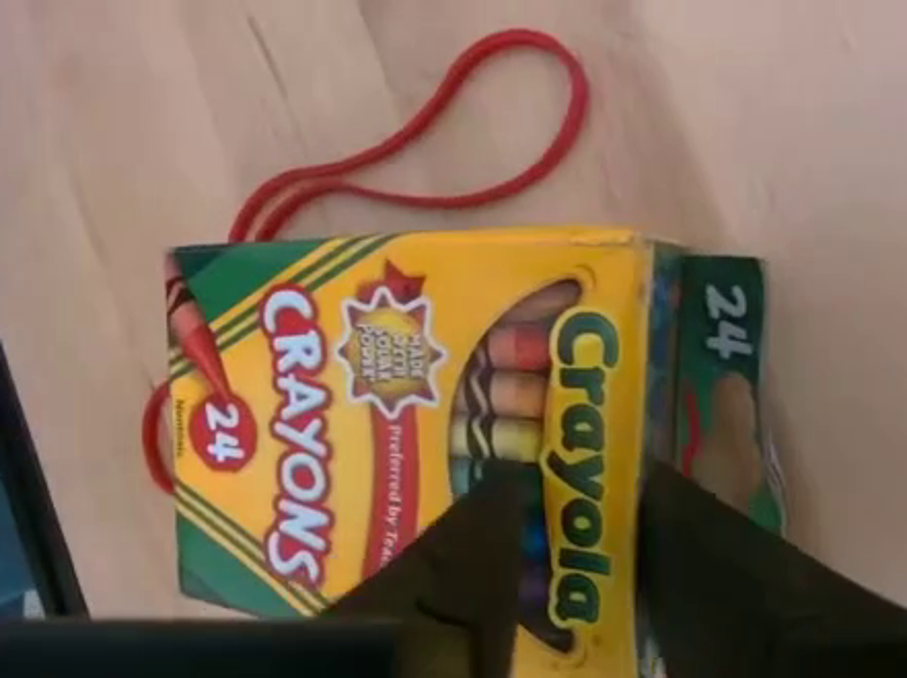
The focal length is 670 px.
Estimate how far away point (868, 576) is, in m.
0.109
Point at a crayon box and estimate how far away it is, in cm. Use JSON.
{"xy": [437, 352], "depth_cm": 10.1}
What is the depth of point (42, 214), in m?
0.173
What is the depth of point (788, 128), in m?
0.105
